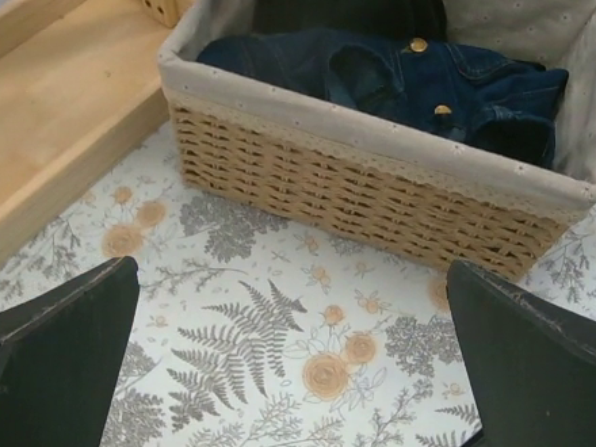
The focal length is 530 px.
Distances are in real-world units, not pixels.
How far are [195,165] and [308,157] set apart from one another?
13.4 centimetres

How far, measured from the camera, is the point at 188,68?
40.5cm

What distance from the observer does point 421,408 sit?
46.9 centimetres

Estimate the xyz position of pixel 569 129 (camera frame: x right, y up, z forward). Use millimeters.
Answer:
(233, 81, 451)

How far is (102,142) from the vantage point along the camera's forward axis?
21.06 inches

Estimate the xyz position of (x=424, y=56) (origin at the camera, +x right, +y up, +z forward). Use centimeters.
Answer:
(12.6, 16.7, 52.4)

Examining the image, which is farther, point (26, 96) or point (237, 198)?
point (26, 96)

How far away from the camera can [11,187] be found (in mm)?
548

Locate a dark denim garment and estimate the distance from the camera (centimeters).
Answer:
[416,81], 52.5 centimeters

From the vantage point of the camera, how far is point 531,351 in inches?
3.89

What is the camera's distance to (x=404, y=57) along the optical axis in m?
0.523

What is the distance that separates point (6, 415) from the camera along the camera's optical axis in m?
0.084

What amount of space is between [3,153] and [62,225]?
116 millimetres

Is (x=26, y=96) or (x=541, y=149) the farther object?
(x=26, y=96)

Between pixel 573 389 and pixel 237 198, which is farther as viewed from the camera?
pixel 237 198

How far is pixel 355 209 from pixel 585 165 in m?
0.192

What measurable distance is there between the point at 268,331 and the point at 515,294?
1.307 ft

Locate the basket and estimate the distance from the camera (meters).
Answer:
(377, 194), 0.463 meters

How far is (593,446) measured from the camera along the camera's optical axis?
7.9 cm
